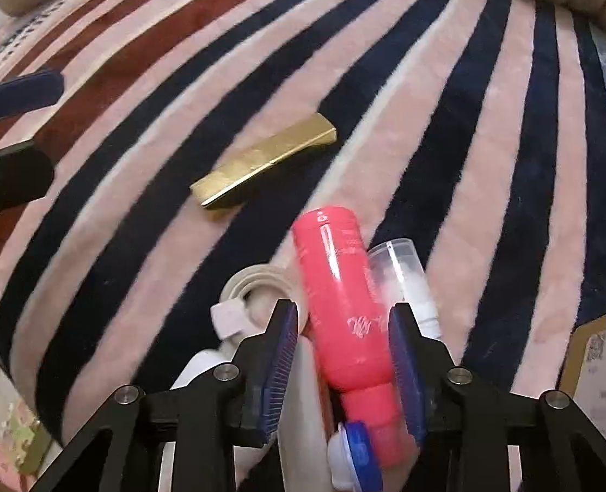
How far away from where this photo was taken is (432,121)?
0.651ft

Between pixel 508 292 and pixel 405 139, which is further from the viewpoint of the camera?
pixel 405 139

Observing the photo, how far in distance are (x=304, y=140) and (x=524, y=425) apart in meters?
0.17

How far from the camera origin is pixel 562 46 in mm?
242

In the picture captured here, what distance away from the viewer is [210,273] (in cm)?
17.0

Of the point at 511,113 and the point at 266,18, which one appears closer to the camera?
the point at 511,113

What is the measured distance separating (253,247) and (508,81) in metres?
0.24

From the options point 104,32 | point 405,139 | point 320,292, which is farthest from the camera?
point 104,32

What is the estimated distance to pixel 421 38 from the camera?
0.24 meters

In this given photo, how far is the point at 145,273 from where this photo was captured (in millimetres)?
172

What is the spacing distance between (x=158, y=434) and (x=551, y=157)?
260 millimetres

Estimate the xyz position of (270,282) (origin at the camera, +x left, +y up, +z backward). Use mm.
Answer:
(16, -18, -163)

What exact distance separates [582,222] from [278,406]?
0.21 m

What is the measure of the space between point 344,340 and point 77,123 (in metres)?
0.28

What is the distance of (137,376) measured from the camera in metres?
0.15

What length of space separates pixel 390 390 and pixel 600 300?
142 millimetres

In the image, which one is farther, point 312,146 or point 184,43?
point 184,43

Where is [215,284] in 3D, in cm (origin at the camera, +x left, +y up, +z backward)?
(4.5, -2.0, -16.7)

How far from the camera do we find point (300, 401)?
0.369 feet

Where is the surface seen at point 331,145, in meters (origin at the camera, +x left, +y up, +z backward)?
(-0.017, 0.060, -0.196)

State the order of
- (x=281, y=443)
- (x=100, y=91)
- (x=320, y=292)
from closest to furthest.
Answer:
(x=281, y=443) → (x=320, y=292) → (x=100, y=91)

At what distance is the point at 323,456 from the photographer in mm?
104

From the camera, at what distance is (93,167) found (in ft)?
0.68
